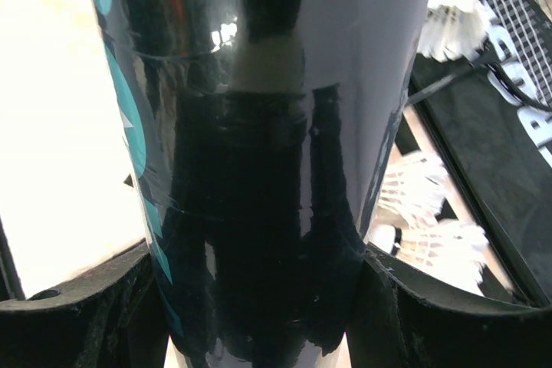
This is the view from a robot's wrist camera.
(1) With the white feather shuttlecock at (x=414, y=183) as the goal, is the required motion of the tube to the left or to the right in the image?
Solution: right
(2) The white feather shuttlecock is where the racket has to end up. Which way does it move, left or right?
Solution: left
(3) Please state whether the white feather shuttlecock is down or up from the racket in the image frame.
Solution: down
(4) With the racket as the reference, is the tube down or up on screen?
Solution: down
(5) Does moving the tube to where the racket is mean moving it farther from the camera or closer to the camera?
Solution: farther
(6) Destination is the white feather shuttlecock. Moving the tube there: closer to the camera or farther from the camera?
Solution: farther
